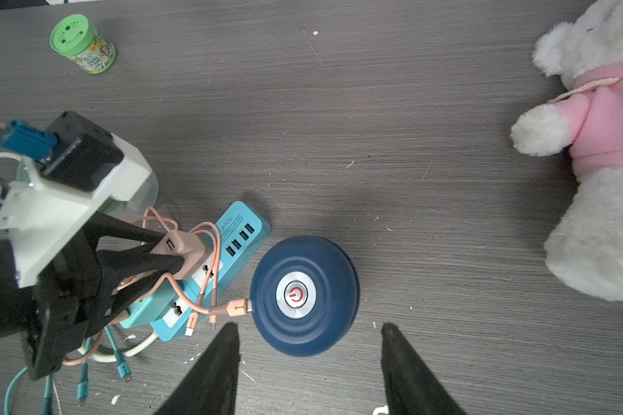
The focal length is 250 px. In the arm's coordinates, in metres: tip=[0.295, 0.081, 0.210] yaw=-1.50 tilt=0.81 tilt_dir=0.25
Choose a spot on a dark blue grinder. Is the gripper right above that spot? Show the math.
Dark blue grinder: pixel (305, 295)
Spot straight below the gripper: (345, 312)
Offset right in the picture ≈ -0.027 m
Offset up in the picture ≈ 0.009 m
Picture right, in the arm's axes = (cos(yaw), sin(yaw)) = (cos(-1.50), sin(-1.50)) = (0.071, -0.997)
Picture up, in the arm's axes = (-sin(yaw), cos(yaw)) = (0.997, 0.071)
Move = offset right · picture right + offset up · picture up = -0.027 · (0.071, -0.997) + 0.009 · (0.997, 0.071) = (0.007, 0.028) m
Goal = tip + move = (0.295, 0.081) + (0.007, 0.028) = (0.302, 0.109) m
Distance to move = √(0.007² + 0.028²) = 0.029 m
Lined up (within 0.02 m)? 0.029 ≥ 0.02, so no
